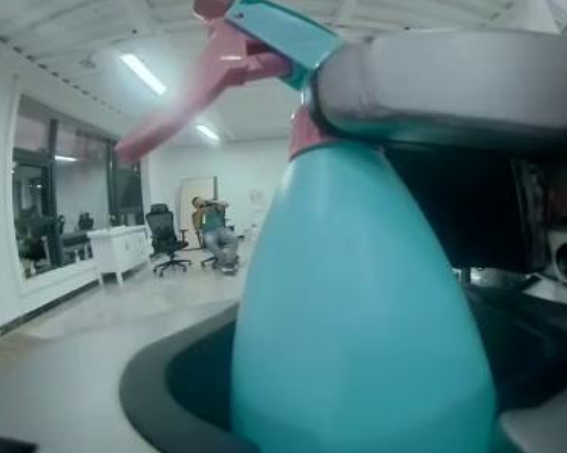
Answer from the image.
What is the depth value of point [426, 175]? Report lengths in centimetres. It's roughly 8.1 centimetres from the lens.
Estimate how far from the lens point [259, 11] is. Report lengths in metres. The camera is 0.108 metres from point [259, 11].
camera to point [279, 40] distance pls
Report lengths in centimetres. 10.4 centimetres or so.
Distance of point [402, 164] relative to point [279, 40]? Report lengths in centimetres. My estimate is 9.5 centimetres.
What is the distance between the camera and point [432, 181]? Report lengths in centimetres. It's about 8.1 centimetres away.
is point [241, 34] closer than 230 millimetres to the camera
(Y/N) Y.
